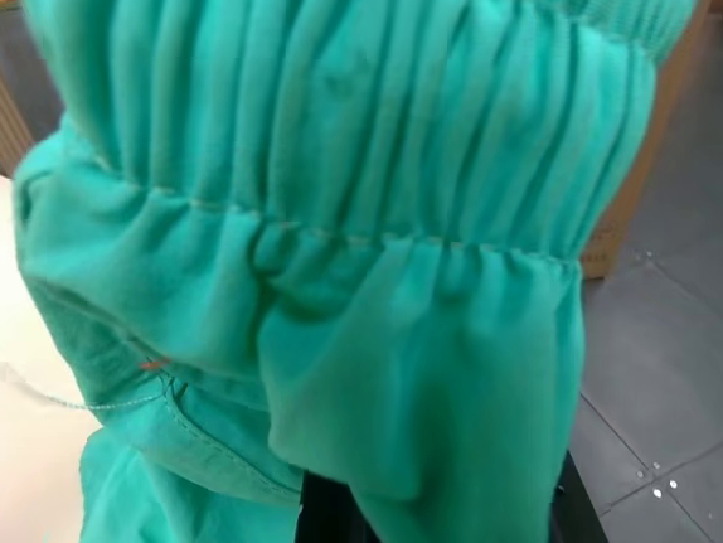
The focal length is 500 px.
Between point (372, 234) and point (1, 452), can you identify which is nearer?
point (372, 234)

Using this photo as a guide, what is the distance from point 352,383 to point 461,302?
17 millimetres

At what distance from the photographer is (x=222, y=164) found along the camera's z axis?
0.06 meters

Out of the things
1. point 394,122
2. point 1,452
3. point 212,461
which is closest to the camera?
point 394,122

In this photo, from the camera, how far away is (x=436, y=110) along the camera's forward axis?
0.06 metres

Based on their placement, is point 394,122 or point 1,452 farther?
point 1,452

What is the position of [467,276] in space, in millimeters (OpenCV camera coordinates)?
(14, 1, 64)

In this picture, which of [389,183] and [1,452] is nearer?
[389,183]

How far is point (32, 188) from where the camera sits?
6.7 centimetres

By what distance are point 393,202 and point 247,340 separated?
2.7 centimetres

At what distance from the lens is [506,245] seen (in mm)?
65

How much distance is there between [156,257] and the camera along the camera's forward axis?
0.06 m

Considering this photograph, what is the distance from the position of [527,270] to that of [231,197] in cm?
3.9

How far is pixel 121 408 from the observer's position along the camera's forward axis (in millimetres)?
105

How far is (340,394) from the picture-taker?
0.210 ft

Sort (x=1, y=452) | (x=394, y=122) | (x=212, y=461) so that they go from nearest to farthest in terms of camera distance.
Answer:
(x=394, y=122), (x=212, y=461), (x=1, y=452)

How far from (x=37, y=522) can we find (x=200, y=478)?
21.6cm

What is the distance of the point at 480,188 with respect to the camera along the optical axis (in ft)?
0.20

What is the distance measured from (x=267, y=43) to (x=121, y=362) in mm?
71

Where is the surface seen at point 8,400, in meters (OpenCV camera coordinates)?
(-0.215, 0.078, 0.299)

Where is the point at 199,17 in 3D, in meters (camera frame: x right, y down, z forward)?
(-0.018, -0.029, 0.056)

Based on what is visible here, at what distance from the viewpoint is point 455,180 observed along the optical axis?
0.202 feet

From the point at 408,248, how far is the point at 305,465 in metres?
0.03
